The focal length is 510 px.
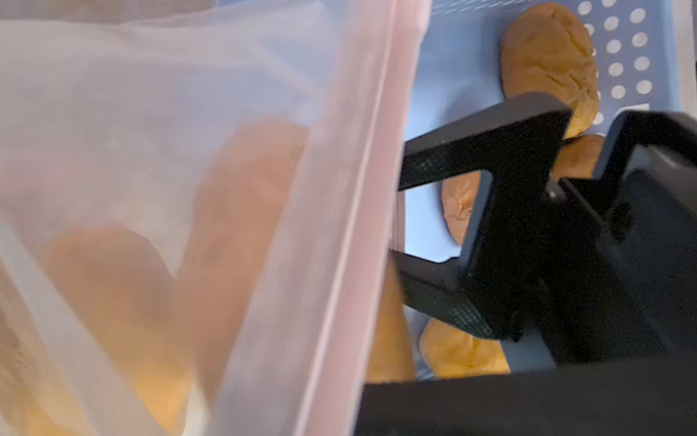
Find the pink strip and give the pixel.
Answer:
[315,337]

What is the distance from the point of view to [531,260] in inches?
6.26

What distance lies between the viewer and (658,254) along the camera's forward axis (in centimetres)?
10.3

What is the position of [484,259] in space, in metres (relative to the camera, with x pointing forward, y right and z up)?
(0.156, 0.036, -0.011)

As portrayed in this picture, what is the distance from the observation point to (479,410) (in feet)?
0.23

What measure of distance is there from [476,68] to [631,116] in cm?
27.1

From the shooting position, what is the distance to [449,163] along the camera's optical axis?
0.468 feet

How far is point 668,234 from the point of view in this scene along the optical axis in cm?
10.1

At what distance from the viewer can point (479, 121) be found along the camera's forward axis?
14.6 centimetres

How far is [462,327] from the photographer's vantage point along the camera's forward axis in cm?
16.9

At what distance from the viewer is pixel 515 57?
398mm

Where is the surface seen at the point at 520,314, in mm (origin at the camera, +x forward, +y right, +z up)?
(161, 46, -26)
